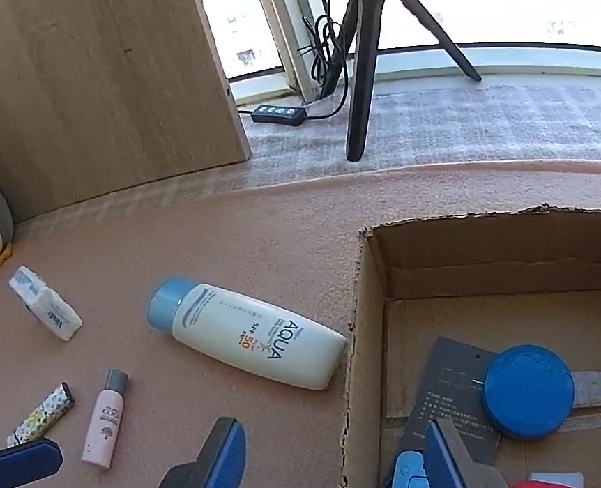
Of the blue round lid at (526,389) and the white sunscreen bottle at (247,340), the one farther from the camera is the white sunscreen bottle.
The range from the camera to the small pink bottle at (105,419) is 9.9 inches.
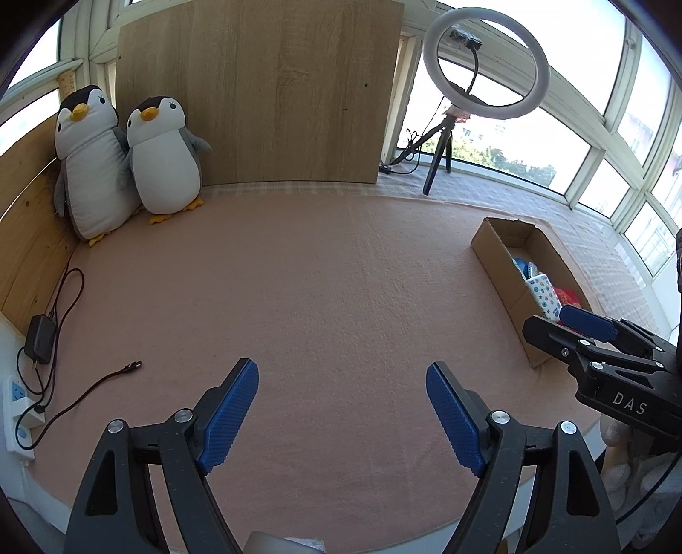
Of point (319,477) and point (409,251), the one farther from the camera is point (409,251).
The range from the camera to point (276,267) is 13.4 inches.
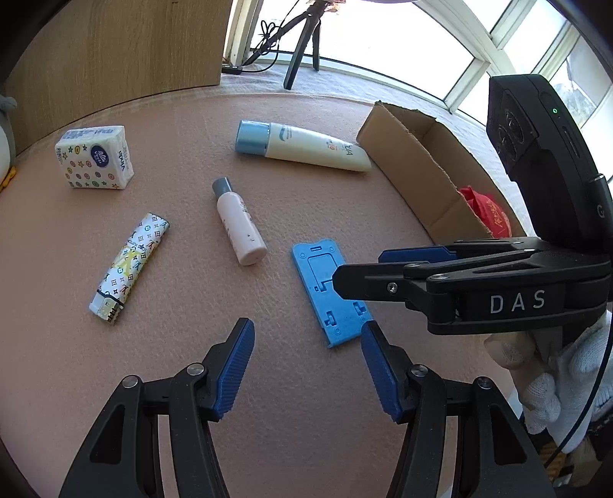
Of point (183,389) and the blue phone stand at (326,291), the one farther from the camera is the blue phone stand at (326,291).
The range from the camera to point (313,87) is 13.6 inches.
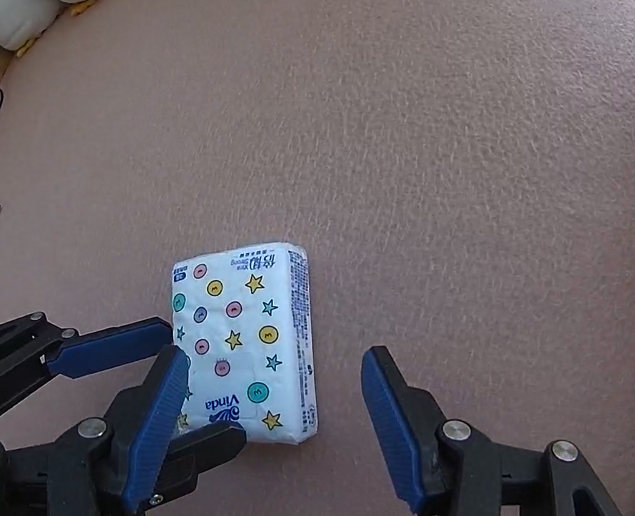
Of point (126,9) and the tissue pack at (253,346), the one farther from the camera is point (126,9).
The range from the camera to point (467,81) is 6.2 inches.
